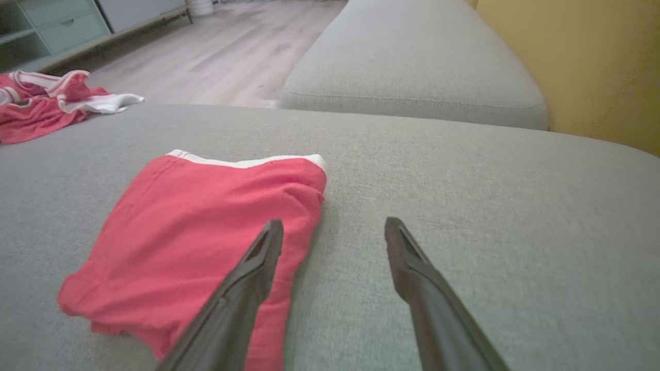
From this vantage point, how far off is the spot at pixel 62,32 (millimeters)? Digits only.
1469

depth from camera for the spot at pixel 70,143
Report lengths in millimeters. Digits only.
347

Which one is closer up, the spot at pixel 45,214 or the spot at pixel 498,292?
spot at pixel 498,292

Is the spot at pixel 586,196 in excess of 100 mm from the lens?
Yes.

Please estimate how far the spot at pixel 62,32 lies from the spot at pixel 344,220. Report lengths in millimeters. Digits only.
2378

What's the camera depth reading for the spot at pixel 136,52 (millimeters)? Digits only.
1947

Along the viewing direction, how far away is the spot at pixel 344,220 (millimeters)? Digits only.
222

Could you work out the distance between the spot at pixel 498,292 and the spot at pixel 586,196 (millimeters)? Digits only.
164

